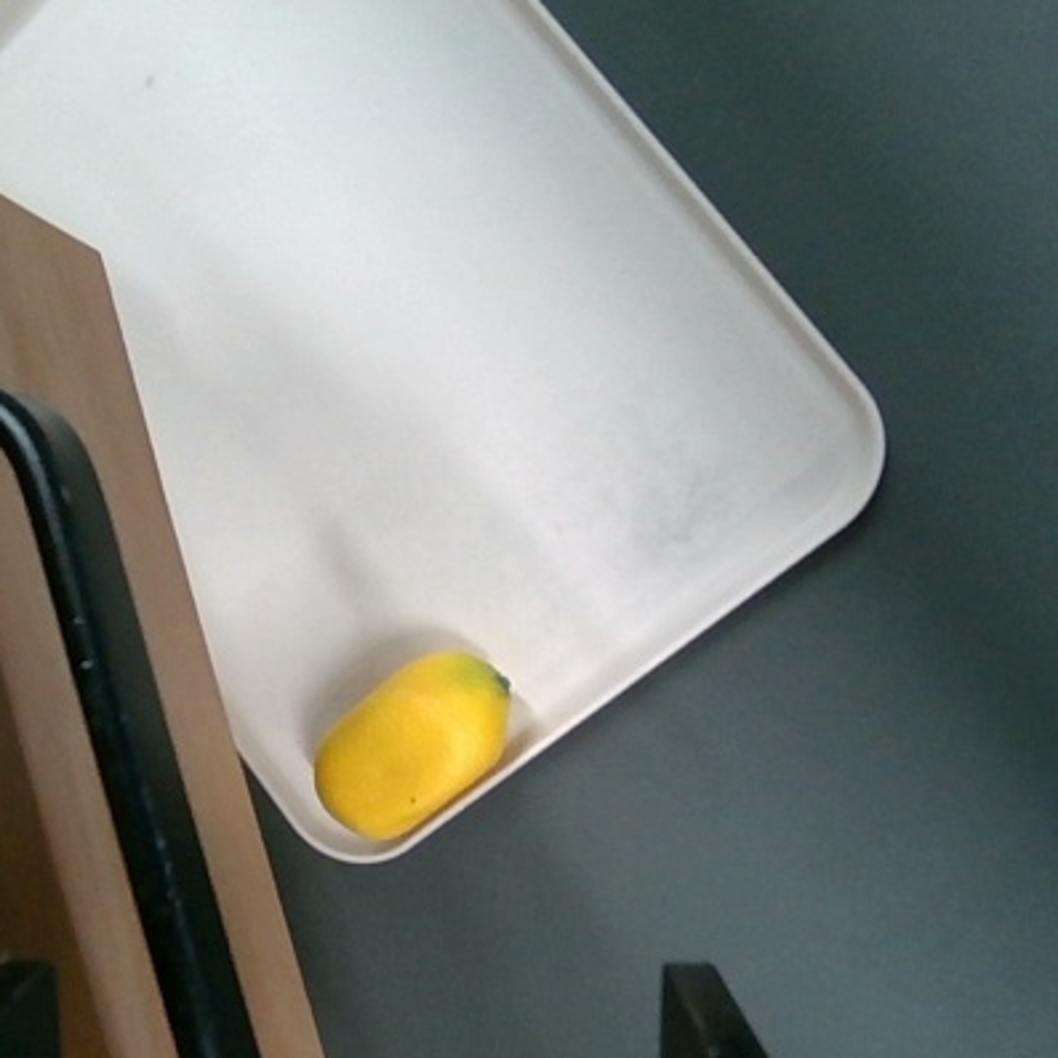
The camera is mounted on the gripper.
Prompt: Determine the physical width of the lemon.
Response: Approximately 4.8 cm.

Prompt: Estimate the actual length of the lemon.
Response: Approximately 7.9 cm.

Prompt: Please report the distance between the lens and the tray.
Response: Approximately 39.0 cm.

